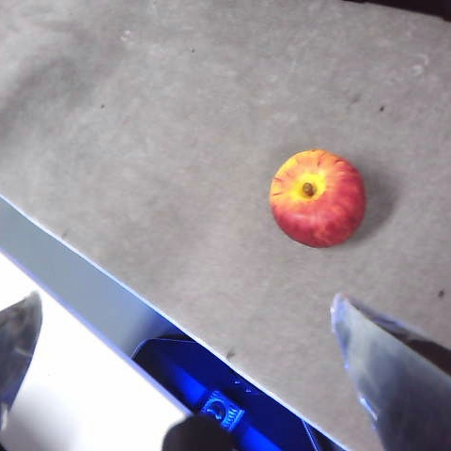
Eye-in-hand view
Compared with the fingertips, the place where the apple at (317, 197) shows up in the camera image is higher.
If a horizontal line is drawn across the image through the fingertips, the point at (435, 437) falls below it.
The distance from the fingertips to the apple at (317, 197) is 19.8 centimeters.
